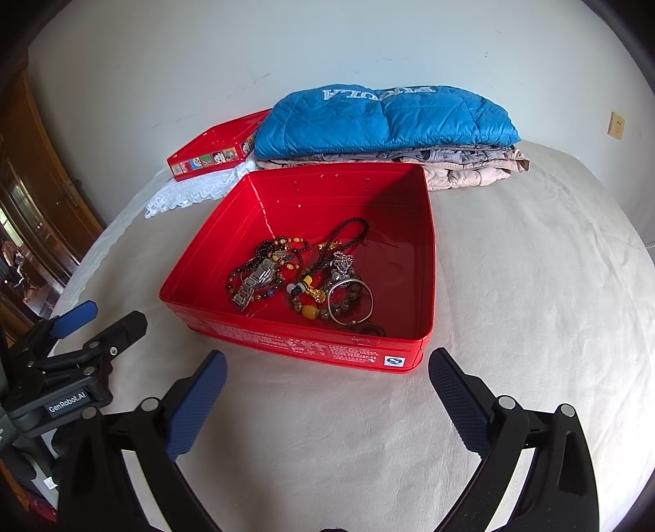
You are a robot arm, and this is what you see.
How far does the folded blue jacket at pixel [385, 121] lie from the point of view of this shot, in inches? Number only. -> 13.3
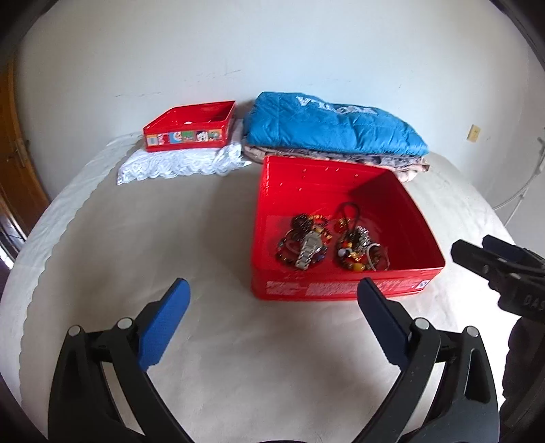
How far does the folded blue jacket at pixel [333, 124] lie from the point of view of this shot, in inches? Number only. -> 16.6
